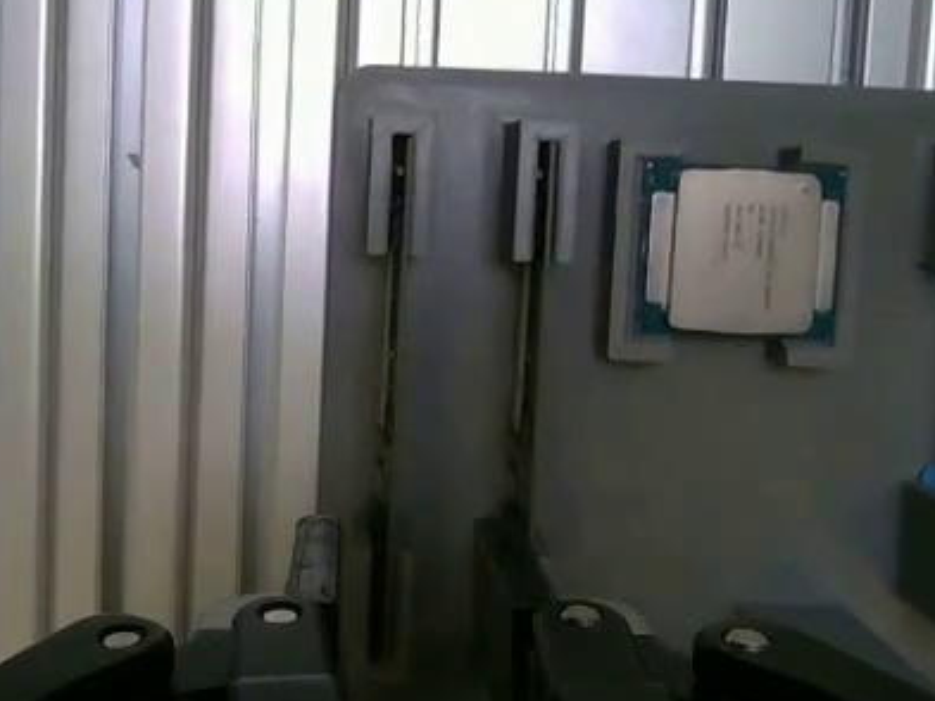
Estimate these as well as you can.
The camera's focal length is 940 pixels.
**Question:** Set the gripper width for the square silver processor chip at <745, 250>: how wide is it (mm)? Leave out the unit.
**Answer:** 38

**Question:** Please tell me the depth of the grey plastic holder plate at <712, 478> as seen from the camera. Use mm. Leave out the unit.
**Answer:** 257

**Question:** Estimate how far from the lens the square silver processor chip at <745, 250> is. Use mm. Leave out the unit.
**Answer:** 240

